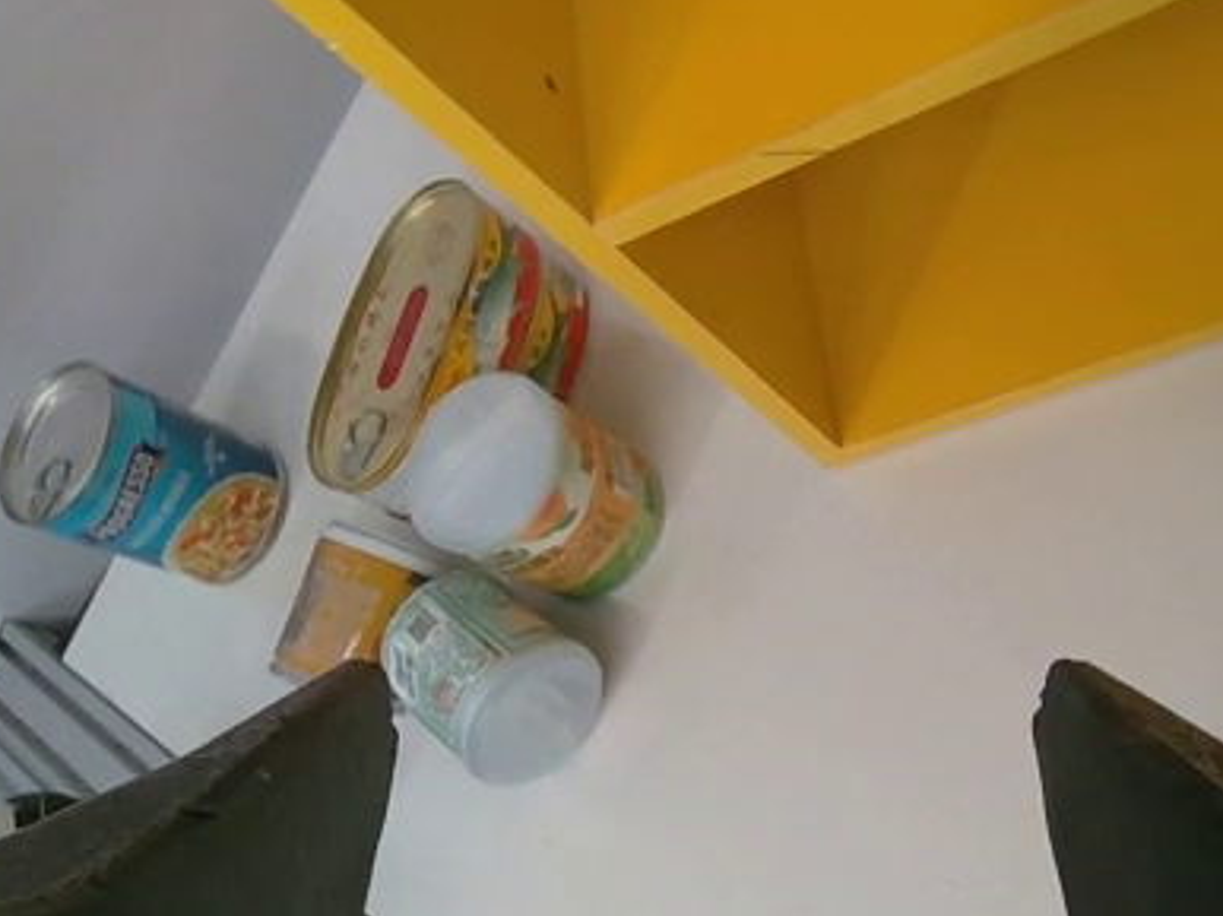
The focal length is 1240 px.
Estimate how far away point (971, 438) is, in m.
0.489
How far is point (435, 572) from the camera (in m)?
0.555
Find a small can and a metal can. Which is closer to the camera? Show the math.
Small can: at (106, 464), depth ≈ 59.1 cm
Metal can: at (457, 299), depth ≈ 53.2 cm
Comparison: 53.2 < 59.1
Answer: metal can
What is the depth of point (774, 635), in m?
0.504
